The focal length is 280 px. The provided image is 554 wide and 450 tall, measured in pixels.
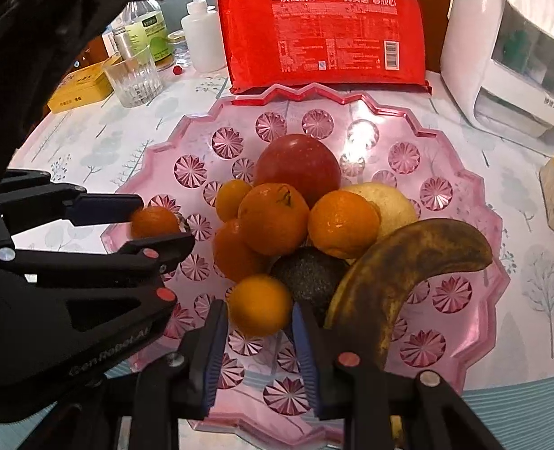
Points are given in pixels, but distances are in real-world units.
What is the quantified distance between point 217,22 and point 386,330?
0.46 meters

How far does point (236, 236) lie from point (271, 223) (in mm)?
35

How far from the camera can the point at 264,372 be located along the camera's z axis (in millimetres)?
143

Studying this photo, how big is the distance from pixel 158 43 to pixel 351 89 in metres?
0.35

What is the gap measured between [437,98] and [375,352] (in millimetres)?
406

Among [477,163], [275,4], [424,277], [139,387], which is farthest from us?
[477,163]

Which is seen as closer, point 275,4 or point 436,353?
point 436,353

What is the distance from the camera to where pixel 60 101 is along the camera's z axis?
0.40 meters

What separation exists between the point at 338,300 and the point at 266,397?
0.216ft

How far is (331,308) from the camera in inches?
4.72

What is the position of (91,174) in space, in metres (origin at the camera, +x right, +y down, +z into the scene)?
(-0.240, -0.069, 0.293)

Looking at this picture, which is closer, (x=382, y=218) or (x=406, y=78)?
(x=382, y=218)

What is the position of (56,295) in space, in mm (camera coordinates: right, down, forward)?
(-62, 19, 57)

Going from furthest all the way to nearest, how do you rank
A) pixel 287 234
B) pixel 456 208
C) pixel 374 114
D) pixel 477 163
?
pixel 477 163 → pixel 374 114 → pixel 456 208 → pixel 287 234

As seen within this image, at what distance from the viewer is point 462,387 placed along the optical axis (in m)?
0.10

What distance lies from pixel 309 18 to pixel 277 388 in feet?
1.21

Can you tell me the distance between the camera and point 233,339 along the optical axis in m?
0.16

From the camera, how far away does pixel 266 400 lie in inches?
4.81

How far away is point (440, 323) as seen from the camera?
0.14m

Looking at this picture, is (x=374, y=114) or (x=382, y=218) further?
(x=374, y=114)

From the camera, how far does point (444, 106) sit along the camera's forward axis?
1.088 ft

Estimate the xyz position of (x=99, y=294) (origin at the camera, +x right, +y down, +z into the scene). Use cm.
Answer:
(-5.3, 2.1, 6.8)

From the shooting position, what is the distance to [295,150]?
0.618 ft
